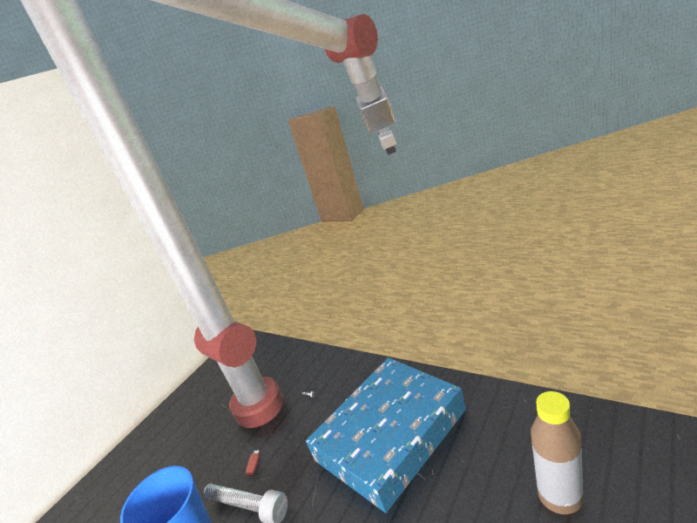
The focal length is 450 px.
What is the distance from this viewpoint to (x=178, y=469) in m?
0.58

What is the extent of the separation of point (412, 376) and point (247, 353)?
0.25m

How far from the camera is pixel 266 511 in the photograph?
1.853ft

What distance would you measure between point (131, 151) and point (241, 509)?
0.49 m

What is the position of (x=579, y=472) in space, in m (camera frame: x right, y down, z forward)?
(0.242, 0.221, 0.474)

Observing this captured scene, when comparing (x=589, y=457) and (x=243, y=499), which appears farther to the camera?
(x=243, y=499)

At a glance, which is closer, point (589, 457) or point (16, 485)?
point (589, 457)

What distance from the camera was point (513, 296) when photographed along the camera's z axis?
7.322 feet

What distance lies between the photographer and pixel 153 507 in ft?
1.91

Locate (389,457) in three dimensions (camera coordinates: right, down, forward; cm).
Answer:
(5.1, 24.6, 56.9)

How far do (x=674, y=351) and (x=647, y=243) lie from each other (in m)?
0.80

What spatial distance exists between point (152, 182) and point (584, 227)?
8.455 ft

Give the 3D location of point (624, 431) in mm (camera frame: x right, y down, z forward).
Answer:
(342, 211, 561)

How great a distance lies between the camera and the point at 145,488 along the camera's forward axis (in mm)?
576

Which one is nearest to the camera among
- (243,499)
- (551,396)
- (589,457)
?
(551,396)

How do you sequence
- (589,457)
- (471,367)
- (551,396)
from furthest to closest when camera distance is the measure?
(471,367) > (589,457) > (551,396)

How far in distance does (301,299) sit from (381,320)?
23.96 inches

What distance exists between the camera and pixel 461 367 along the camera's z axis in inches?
75.74

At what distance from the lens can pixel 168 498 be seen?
0.59 meters

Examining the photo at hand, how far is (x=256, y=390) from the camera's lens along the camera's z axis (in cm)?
72.8

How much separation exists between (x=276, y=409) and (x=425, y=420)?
26.3cm

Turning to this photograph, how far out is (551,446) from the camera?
1.484 ft
